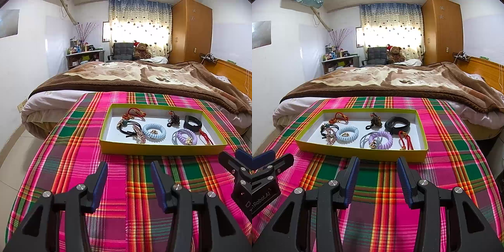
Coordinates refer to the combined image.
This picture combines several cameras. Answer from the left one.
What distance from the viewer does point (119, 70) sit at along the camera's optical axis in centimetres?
105.6

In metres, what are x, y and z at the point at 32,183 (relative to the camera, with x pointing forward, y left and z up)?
(0.147, 0.172, -0.101)

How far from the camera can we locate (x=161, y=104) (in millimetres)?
398

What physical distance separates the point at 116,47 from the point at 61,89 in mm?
2151

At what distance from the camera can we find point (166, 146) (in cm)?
19.8

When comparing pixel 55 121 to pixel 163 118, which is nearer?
pixel 163 118

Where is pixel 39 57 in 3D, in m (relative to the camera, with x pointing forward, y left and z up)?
(1.164, 1.234, 1.017)

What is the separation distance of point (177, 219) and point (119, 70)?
1.153 metres

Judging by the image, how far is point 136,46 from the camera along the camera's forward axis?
2.125 m

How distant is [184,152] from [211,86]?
3.673 feet

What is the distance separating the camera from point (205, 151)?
205mm

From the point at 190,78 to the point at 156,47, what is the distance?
158.0 cm

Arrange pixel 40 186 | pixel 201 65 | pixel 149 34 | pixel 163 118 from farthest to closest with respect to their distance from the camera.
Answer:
pixel 149 34
pixel 201 65
pixel 163 118
pixel 40 186

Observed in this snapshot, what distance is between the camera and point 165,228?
11.0 centimetres

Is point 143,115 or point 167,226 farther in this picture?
point 143,115

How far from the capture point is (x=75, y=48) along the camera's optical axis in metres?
1.964

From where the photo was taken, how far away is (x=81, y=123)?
0.974 ft
